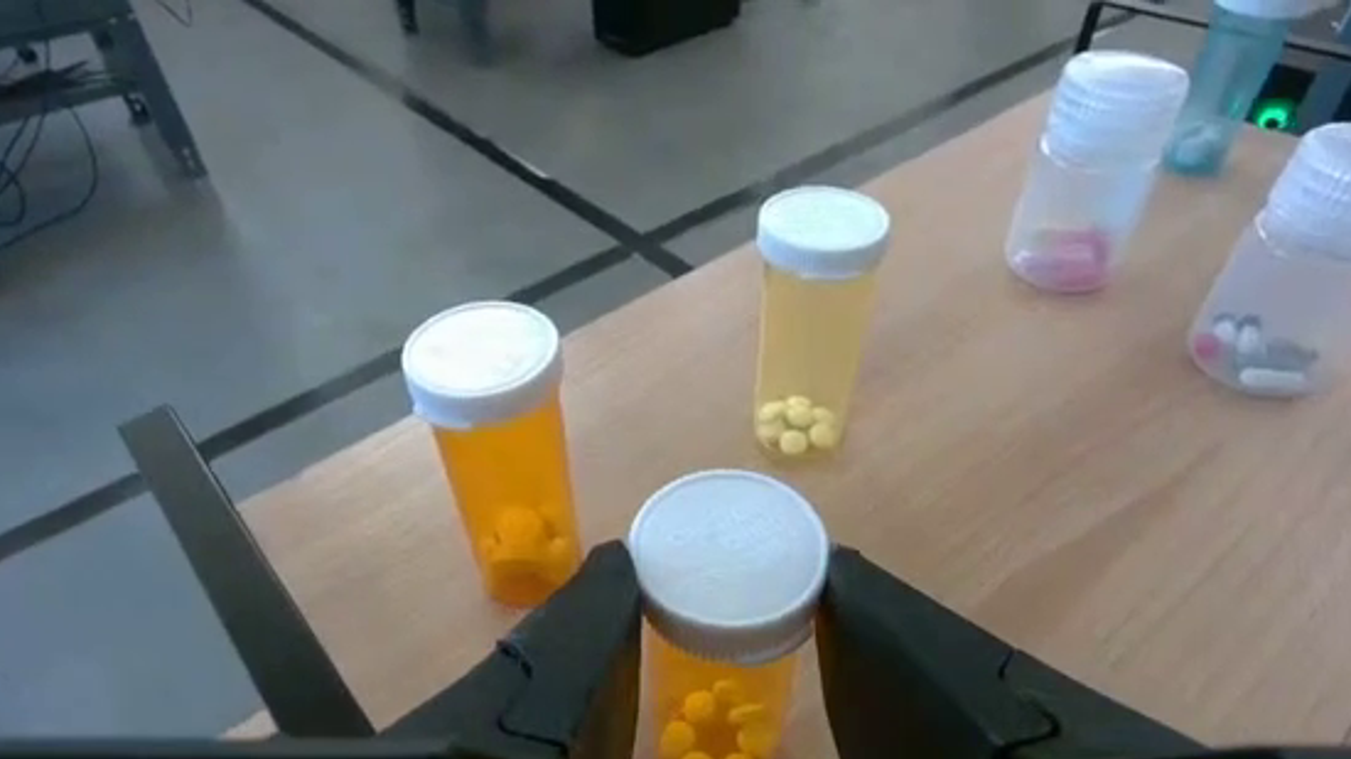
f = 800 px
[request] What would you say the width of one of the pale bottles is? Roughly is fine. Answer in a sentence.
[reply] I'd estimate 4 cm.
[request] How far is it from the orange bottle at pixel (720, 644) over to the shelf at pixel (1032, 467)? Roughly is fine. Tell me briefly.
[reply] About 13 cm apart.
